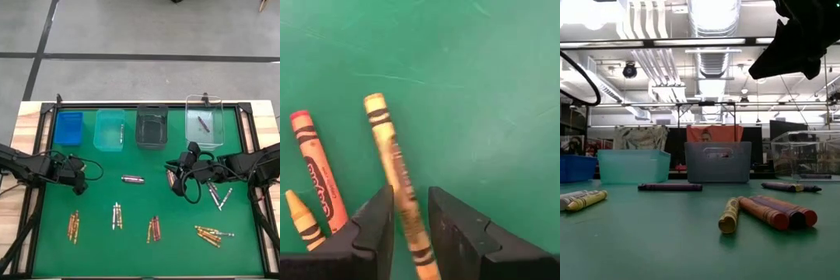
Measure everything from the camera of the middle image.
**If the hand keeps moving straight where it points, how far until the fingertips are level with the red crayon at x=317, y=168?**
I'd say 1.0 centimeters.

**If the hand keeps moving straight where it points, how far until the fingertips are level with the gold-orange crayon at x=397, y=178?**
I'd say 0.6 centimeters.

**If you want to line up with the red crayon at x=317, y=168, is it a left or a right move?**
Pretty sure it's left.

